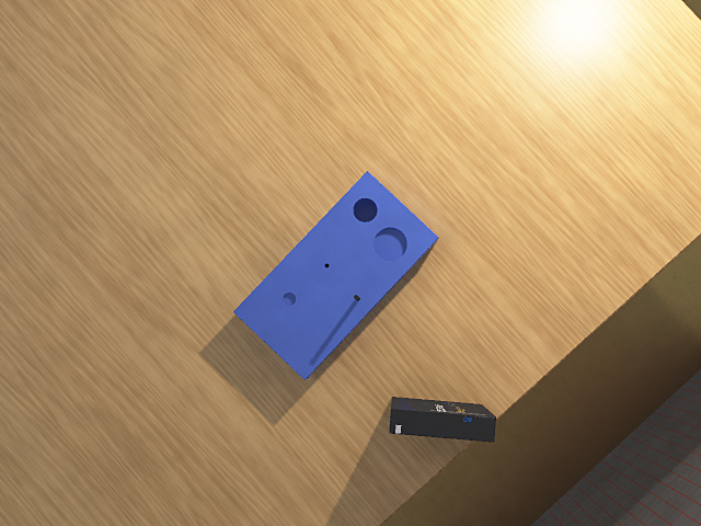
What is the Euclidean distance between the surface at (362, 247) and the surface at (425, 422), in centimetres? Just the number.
20.9
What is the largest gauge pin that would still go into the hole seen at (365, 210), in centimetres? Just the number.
2.6
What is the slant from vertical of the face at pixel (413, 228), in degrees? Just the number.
90
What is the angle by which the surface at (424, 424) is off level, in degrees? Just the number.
0
